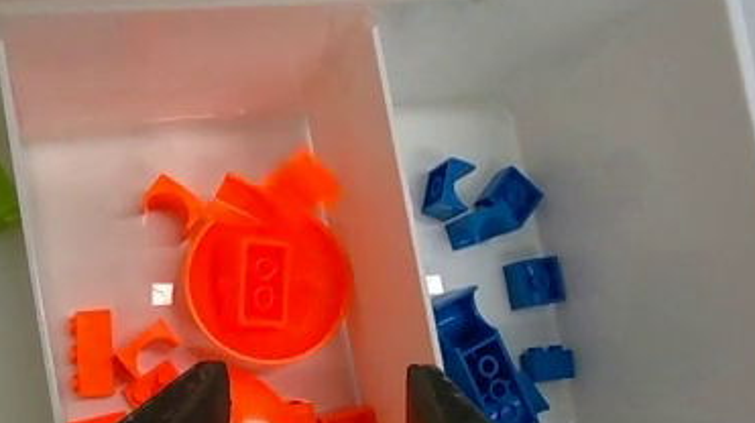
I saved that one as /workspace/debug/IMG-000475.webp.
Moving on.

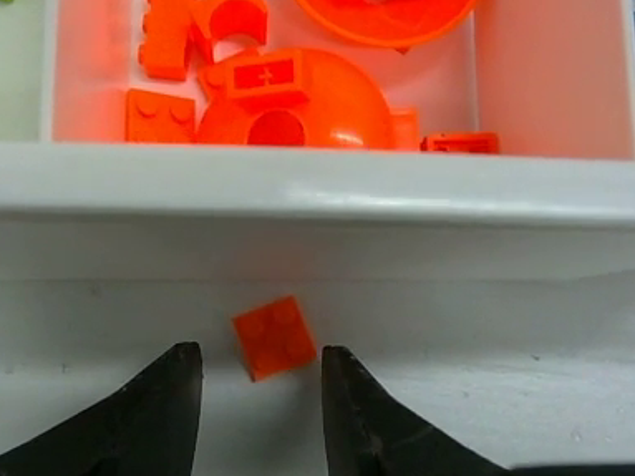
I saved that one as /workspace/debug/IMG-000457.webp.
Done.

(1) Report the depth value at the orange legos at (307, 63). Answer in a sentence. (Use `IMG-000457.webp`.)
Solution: The camera sees the orange legos at (307, 63) at a depth of 13.3 centimeters.
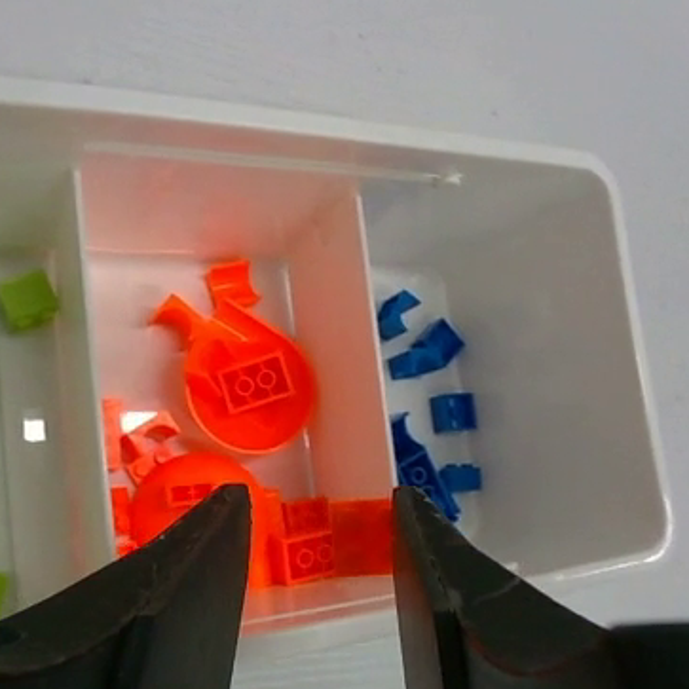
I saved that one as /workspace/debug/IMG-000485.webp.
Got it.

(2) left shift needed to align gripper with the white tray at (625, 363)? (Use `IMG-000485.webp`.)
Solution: nope
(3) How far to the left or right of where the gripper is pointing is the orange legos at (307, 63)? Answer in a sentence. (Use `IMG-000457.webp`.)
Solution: The lateral move that lines the hand up with the orange legos at (307, 63) is 0.9 centimeters to the right.
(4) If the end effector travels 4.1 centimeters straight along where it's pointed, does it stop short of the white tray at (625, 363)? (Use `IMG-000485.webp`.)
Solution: yep
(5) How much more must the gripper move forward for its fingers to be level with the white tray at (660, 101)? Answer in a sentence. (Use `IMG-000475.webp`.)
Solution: Along the tool axis, the white tray at (660, 101) sits beyond the tool tip by 9.9 centimeters.
